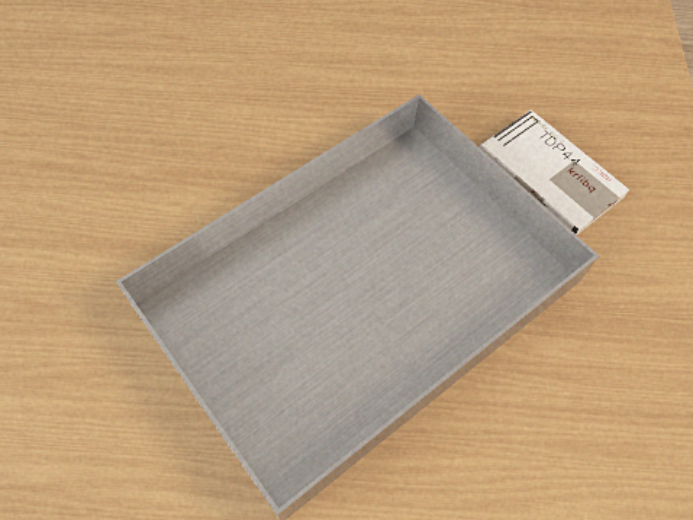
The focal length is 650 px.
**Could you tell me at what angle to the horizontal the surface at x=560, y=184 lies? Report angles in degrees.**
0

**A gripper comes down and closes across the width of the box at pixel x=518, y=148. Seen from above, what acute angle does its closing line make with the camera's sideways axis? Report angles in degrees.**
42

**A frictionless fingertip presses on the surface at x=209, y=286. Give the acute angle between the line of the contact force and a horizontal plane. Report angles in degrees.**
90

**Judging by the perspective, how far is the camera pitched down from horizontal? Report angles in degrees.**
62

